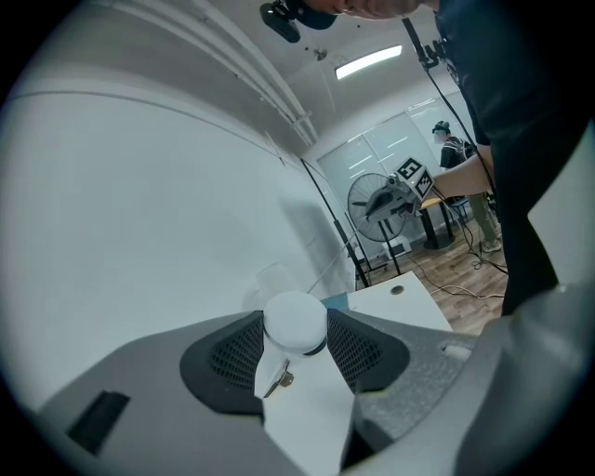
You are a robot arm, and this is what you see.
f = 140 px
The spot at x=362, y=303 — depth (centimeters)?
62.4 cm
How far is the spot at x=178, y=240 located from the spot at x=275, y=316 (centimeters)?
47.8 cm
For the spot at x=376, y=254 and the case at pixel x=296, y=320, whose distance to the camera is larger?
the spot at x=376, y=254
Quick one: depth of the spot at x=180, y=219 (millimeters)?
415 mm
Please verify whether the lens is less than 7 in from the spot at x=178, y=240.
no
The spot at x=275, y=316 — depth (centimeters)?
9.6 cm
